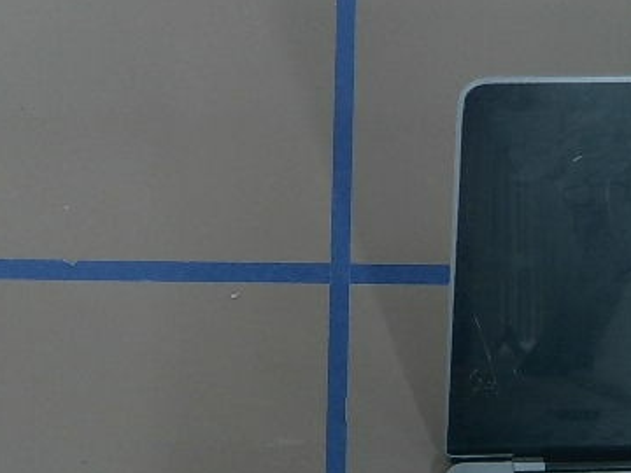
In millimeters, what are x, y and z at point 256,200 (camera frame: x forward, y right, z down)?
(380, -27, -17)

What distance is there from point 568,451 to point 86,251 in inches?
9.13

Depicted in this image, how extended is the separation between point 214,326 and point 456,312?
12.9cm

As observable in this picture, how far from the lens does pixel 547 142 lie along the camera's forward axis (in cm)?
28.6

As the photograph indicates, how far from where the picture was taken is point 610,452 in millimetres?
313

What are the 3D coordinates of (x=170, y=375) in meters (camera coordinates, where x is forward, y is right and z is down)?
(0.388, -0.066, 0.063)

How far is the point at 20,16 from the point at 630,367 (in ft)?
1.040

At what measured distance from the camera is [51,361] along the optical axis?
0.397m

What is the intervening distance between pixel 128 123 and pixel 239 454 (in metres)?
0.161

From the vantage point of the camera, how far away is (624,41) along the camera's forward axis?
0.350 m

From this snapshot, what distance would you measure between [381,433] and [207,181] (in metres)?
0.140

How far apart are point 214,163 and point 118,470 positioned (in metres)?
0.147

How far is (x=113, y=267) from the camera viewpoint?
392mm

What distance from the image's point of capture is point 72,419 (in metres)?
0.396

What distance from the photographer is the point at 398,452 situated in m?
0.371

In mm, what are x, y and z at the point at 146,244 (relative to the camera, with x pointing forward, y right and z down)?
(389, -78, 3)

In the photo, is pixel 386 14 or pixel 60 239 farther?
pixel 60 239

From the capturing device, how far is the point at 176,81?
1.264 ft

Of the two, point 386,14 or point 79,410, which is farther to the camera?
point 79,410

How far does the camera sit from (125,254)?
391 mm
